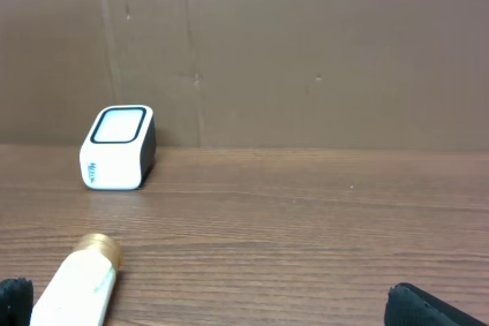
[INFO] left/right shift for the white barcode scanner located at (118, 148): left by 5.1 inches
[INFO] left/right shift for the white tube located at (67, 318): left by 4.3 inches
[INFO] the white tube located at (67, 318) vertical offset from gripper line, tool frame: down by 6.2 inches
